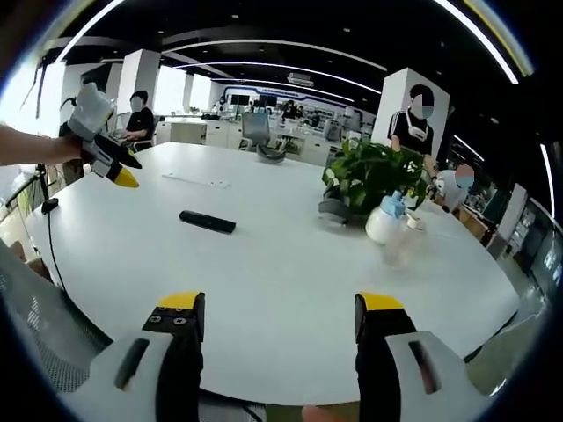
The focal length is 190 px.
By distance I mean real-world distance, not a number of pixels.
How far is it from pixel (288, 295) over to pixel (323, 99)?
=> The segment joining pixel (288, 295) and pixel (323, 99) has a length of 599.1 centimeters.
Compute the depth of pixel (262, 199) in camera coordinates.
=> The estimated depth of pixel (262, 199) from the camera is 61.8 centimeters.
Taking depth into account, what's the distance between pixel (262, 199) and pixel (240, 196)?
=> Between pixel (262, 199) and pixel (240, 196), the distance is 7.4 centimeters.
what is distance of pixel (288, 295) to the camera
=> As far as I can tell, pixel (288, 295) is 31.0 centimeters from the camera.
